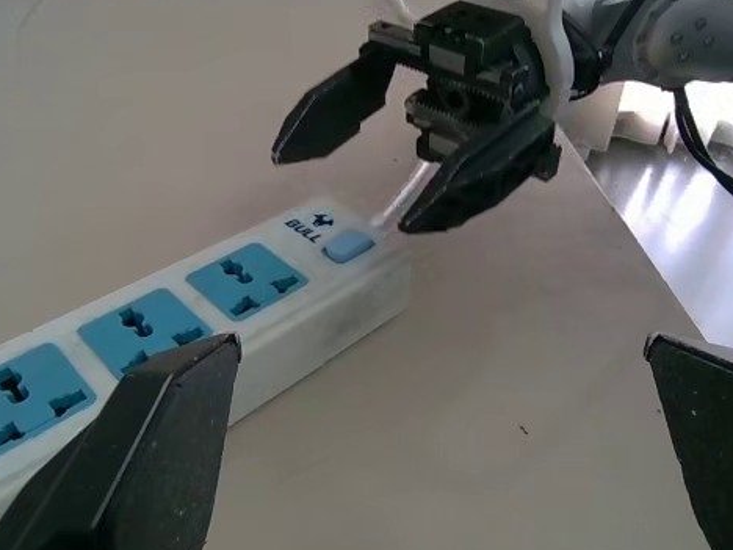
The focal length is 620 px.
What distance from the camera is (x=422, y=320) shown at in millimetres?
264

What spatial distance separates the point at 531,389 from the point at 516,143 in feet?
0.307

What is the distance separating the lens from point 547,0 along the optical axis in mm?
241

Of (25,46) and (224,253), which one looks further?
(25,46)

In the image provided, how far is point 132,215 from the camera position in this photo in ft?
1.039

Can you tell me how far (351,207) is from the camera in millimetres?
328

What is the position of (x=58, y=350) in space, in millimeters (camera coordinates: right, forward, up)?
(-98, 197, -24)

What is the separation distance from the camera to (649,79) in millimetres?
303

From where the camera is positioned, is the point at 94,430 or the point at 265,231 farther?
the point at 265,231

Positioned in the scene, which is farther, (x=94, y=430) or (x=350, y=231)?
(x=350, y=231)

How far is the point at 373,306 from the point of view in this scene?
245 mm

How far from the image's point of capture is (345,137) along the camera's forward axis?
27.8cm

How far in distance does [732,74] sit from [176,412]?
32.7cm

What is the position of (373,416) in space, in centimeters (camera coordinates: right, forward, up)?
(0.2, 22.5, -5.2)

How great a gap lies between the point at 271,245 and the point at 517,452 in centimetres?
12.1

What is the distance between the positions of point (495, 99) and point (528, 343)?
10.0 centimetres

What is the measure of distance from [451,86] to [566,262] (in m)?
0.104

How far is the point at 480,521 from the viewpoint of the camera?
192 mm

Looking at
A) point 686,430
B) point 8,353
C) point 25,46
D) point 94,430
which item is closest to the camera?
point 94,430

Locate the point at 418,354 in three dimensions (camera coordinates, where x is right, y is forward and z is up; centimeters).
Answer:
(2.1, 24.9, -3.3)

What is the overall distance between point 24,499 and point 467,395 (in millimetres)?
188

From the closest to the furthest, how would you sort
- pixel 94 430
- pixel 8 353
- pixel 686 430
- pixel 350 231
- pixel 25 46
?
pixel 94 430 < pixel 686 430 < pixel 8 353 < pixel 350 231 < pixel 25 46

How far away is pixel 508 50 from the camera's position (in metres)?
0.245
